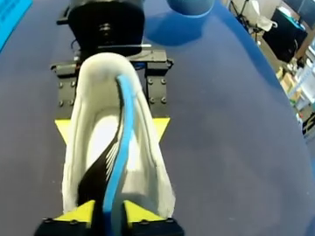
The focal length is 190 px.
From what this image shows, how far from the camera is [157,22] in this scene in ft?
1.280

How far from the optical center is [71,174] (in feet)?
0.385

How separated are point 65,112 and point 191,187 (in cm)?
17.3

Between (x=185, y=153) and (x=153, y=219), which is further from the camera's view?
(x=185, y=153)

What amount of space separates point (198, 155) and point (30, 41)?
39.5cm

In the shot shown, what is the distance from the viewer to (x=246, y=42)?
42.3cm

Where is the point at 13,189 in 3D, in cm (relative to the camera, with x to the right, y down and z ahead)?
(-17.7, 9.1, 16.9)

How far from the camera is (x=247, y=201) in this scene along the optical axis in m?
0.220

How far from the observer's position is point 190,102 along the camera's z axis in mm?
282

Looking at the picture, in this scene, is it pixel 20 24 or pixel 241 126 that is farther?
pixel 20 24

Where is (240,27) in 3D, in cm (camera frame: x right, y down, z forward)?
(26.6, -26.6, 46.8)

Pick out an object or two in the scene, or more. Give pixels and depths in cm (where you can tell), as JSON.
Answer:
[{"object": "shoe", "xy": [86, 136], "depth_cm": 15.1}, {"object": "blue insole", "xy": [123, 151]}]

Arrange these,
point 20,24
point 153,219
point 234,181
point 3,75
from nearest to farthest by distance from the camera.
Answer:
point 153,219, point 234,181, point 3,75, point 20,24

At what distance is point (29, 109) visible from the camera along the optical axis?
229 millimetres

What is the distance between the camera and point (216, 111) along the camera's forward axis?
0.932ft

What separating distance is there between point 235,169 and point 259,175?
48mm

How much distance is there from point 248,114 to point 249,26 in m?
2.168

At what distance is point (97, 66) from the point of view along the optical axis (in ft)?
0.413
